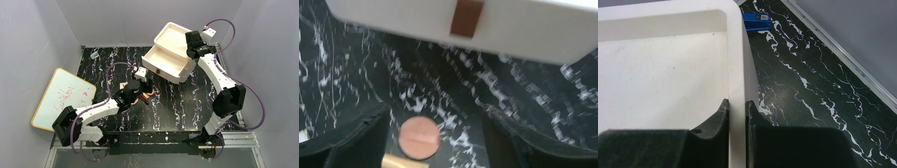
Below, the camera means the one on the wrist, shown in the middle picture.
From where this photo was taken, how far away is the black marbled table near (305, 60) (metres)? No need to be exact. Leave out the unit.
0.35
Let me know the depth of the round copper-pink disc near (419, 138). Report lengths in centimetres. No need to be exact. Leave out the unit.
31
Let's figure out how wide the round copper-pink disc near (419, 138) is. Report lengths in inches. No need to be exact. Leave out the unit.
2
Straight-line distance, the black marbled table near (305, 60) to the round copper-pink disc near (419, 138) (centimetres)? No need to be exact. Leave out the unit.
22
